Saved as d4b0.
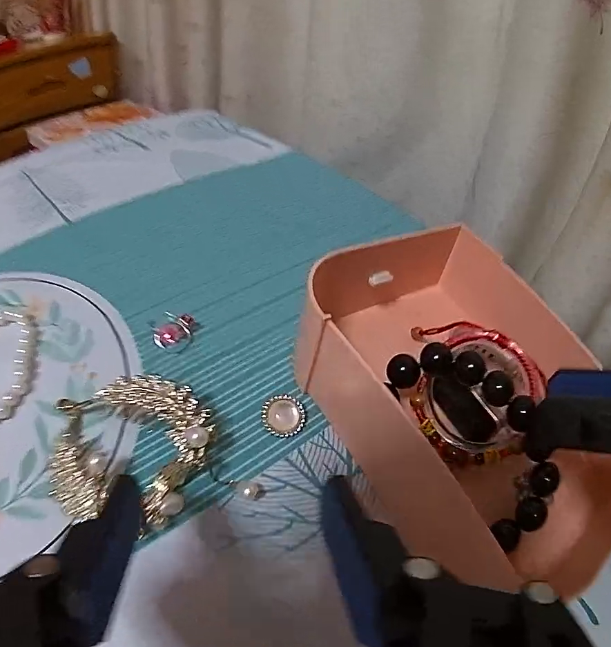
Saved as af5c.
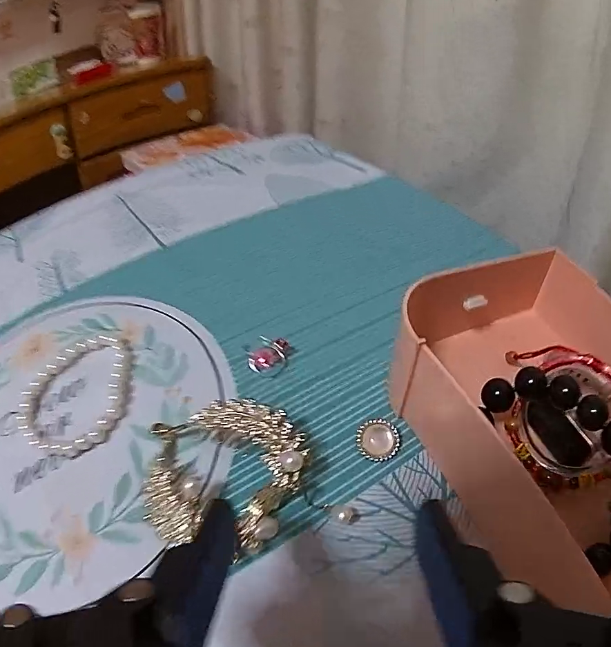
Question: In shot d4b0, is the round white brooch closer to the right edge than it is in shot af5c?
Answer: no

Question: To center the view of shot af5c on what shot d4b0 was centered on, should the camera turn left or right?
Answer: right

